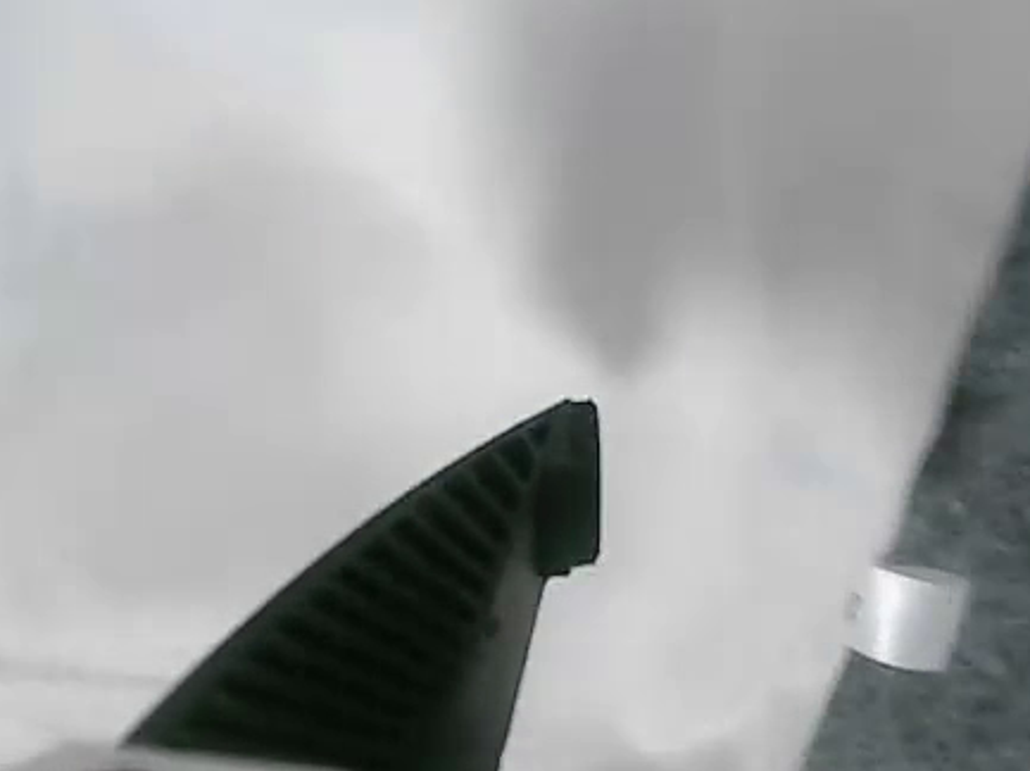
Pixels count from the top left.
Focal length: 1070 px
Is the small white tag at [909, 615] narrow enough to fit between gripper fingers opened all the way to 3cm? Return JSON.
Answer:
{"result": true}
Horizontal position check: is the white shirt at [436, 96] right or left of the small white tag at [909, 615] in the image? Return JSON.
Answer:
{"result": "left"}
With the small white tag at [909, 615] as the fixed target, is the white shirt at [436, 96] moved down or up in the image? Return JSON.
Answer:
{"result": "down"}
